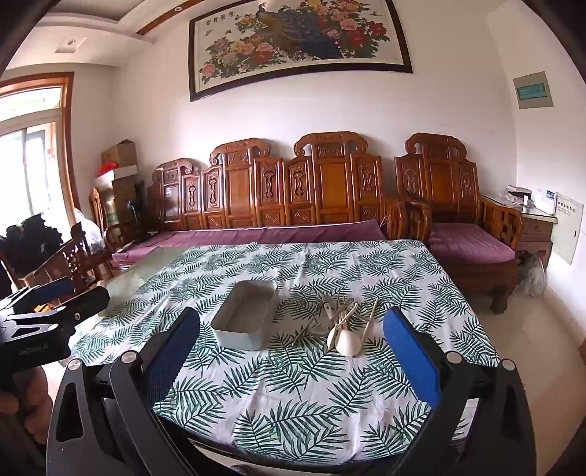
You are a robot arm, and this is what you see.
depth margin the spot at (384, 162) over the spot at (188, 297): 0.80m
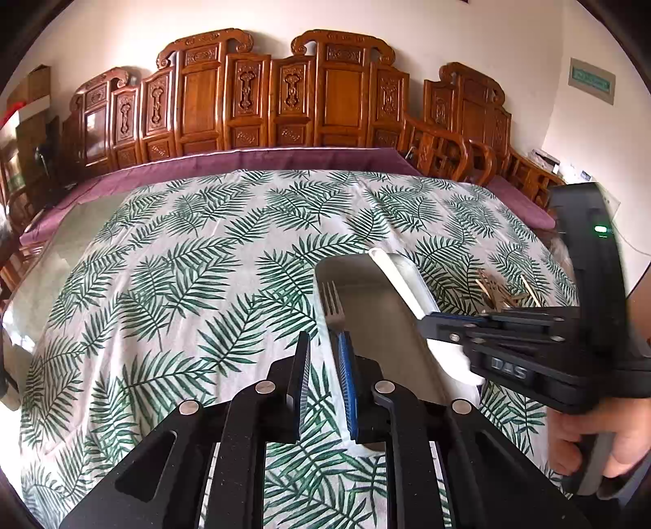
depth margin the spot at (140, 145) over the spot at (257, 340): 0.66m
